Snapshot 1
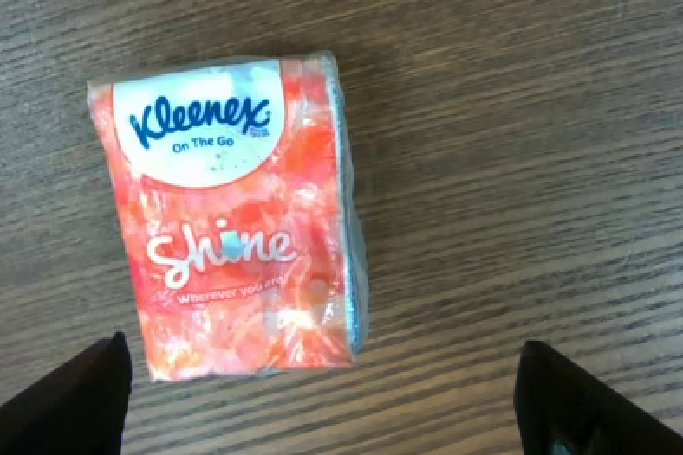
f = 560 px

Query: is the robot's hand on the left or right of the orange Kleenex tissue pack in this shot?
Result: Right.
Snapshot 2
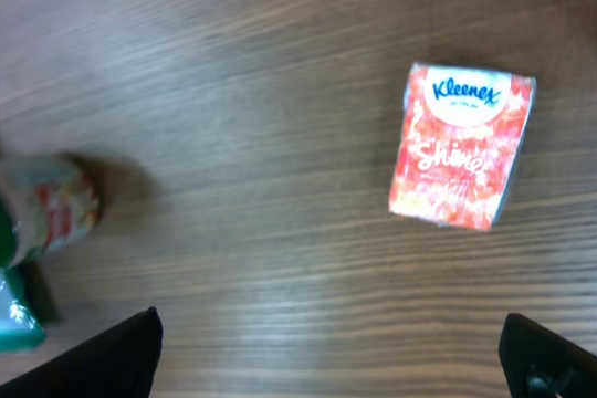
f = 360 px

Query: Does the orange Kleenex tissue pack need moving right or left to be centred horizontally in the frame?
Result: Left.
